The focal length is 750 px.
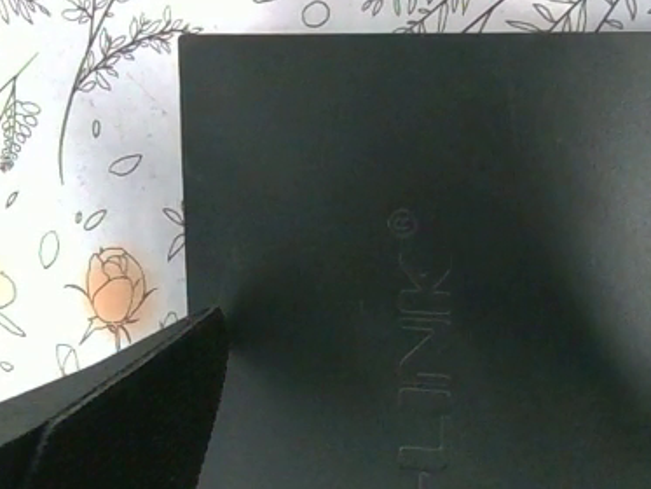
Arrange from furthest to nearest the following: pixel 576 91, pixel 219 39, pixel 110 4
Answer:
pixel 110 4 > pixel 219 39 > pixel 576 91

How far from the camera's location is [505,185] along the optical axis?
0.443 feet

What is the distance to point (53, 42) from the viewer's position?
19.2 cm

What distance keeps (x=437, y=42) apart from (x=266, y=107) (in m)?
0.04

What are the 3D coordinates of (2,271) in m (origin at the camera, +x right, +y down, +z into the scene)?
(-0.080, 0.007, 0.207)

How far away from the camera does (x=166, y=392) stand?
4.88 inches

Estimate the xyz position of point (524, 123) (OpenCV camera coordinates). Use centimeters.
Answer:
(3.6, -2.2, 13.2)

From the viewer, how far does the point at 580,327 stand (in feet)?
0.44

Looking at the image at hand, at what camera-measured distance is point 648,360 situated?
0.13 meters

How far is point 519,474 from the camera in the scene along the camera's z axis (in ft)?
0.47

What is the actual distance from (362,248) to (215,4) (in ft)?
0.23

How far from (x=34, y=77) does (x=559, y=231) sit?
13.3cm

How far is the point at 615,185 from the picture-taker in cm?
12.8

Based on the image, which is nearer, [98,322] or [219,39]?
[219,39]

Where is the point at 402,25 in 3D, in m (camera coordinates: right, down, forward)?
(0.017, -0.048, 0.163)

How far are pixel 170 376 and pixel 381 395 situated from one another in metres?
0.04

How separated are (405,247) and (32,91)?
0.11m

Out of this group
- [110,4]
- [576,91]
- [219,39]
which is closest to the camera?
[576,91]

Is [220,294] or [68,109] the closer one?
[220,294]

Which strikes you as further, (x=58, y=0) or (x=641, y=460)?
(x=58, y=0)

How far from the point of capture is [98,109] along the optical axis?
0.626ft

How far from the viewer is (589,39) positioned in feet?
0.41

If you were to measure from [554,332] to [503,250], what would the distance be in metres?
0.02
